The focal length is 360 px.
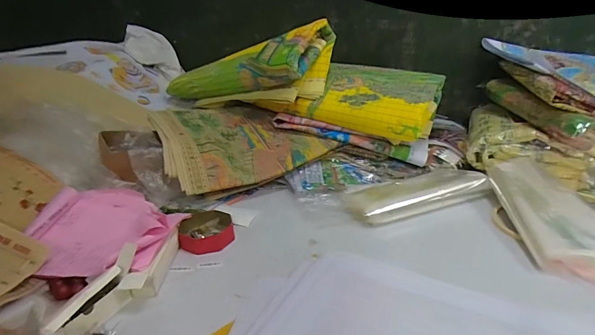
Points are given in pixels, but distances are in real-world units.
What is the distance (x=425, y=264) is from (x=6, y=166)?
37.04 inches

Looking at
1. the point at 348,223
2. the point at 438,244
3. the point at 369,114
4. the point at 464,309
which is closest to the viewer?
the point at 464,309

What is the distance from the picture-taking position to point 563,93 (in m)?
0.80

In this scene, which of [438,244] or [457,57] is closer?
[438,244]

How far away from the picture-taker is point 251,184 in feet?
3.11

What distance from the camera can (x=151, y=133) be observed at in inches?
37.00

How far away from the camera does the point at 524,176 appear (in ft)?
2.85

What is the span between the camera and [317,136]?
1.03 metres

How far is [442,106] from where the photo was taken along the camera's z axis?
1234mm

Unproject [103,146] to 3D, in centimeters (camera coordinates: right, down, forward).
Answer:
(-46.3, -5.0, 85.9)

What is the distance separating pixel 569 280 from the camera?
0.62 meters

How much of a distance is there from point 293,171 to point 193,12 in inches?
32.35

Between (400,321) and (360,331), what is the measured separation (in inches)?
2.46

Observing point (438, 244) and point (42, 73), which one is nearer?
point (438, 244)

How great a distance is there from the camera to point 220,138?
1.04 m

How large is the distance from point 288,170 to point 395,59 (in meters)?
0.56

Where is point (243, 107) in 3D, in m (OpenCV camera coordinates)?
(-0.170, -0.190, 1.140)

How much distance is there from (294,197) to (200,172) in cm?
24.5

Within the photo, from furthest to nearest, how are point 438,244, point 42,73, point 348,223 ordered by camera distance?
1. point 42,73
2. point 348,223
3. point 438,244

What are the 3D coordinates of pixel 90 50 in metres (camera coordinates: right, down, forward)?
(-0.741, -0.420, 1.293)

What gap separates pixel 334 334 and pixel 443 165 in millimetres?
639

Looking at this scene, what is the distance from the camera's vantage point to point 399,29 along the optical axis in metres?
1.16

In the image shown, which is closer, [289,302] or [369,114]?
[289,302]
